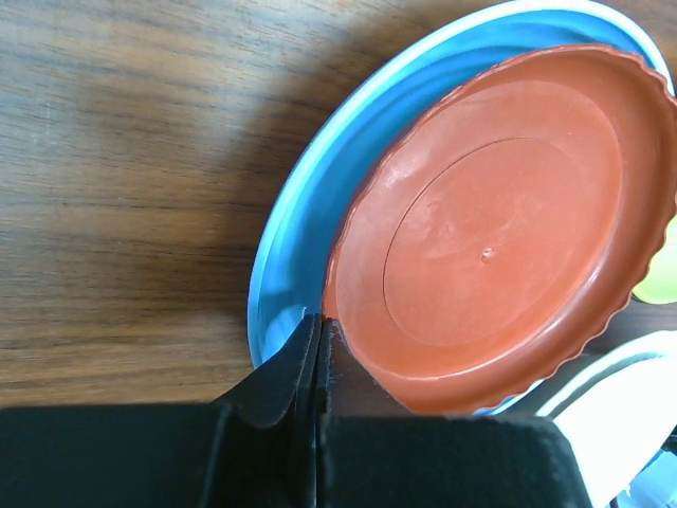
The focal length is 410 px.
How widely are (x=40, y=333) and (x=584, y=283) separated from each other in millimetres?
225

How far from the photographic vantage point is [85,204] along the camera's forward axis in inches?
4.74

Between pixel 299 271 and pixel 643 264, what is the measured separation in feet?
0.512

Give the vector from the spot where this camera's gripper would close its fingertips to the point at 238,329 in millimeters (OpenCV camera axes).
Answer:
(-34, 4, 16)

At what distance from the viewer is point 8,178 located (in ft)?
0.360

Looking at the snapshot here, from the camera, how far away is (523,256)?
0.178 m

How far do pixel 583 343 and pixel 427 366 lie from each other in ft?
0.258

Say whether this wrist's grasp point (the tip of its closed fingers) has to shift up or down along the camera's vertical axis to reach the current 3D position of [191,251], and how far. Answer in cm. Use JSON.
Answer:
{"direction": "up", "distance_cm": 2.6}

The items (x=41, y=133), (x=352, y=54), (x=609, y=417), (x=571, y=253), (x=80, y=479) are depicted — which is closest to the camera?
(x=80, y=479)

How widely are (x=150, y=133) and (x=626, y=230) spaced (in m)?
0.197

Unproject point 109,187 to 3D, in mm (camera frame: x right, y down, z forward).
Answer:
(-70, -21, 121)

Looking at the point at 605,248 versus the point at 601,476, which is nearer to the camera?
the point at 605,248

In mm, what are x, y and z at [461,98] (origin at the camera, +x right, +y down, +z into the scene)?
(36, -49, 128)

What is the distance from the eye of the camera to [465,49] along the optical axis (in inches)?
4.81

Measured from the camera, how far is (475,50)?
0.408ft

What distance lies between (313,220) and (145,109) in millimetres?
57

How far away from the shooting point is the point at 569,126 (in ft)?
0.498

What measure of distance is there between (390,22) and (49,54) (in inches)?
3.78

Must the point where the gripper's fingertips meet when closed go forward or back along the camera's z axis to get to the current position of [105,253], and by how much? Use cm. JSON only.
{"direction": "back", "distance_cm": 1.9}

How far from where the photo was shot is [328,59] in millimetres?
129

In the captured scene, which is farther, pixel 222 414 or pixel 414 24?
pixel 414 24

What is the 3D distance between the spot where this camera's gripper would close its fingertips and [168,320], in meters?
0.056

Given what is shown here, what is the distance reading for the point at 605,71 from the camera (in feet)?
0.445

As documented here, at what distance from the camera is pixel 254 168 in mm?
136

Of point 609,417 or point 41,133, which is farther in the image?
point 609,417

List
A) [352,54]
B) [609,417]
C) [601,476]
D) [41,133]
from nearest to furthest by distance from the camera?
[41,133] < [352,54] < [609,417] < [601,476]

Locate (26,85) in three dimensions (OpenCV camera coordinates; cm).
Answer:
(-8.0, -4.3, 10.2)
